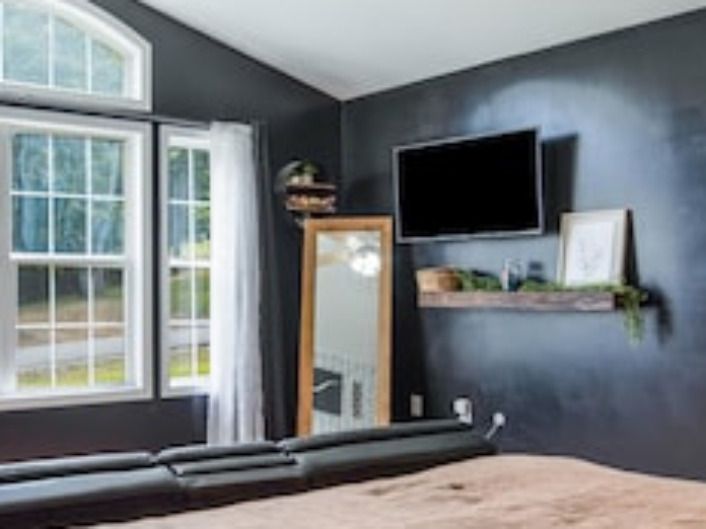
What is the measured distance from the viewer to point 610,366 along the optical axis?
459 centimetres

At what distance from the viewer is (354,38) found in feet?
16.7

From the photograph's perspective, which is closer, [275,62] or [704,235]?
[704,235]

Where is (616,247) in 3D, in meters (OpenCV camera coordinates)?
(1.19, -0.07, 4.53)

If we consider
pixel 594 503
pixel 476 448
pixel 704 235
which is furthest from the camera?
pixel 704 235

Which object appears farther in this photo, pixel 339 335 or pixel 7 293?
pixel 339 335

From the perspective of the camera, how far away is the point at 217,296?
528 cm

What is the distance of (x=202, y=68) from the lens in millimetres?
5327

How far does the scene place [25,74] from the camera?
464cm

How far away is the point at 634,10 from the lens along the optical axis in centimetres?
437

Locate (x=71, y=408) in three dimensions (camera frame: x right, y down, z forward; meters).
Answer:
(-1.54, 0.79, 4.78)

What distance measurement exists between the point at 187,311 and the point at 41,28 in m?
1.79

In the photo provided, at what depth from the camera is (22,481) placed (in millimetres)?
2178

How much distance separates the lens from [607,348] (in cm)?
461

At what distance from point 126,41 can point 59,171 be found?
32.9 inches

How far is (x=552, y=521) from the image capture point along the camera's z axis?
6.30 ft

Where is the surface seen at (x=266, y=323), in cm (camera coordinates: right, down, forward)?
(-54, 36, 546)

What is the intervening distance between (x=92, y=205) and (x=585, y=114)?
2.60 metres

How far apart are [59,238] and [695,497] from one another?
361cm

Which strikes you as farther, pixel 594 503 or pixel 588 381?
pixel 588 381

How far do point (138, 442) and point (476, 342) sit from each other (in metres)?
1.97

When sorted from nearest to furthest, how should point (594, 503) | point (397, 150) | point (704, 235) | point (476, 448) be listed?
1. point (594, 503)
2. point (476, 448)
3. point (704, 235)
4. point (397, 150)

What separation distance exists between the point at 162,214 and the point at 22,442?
1482mm
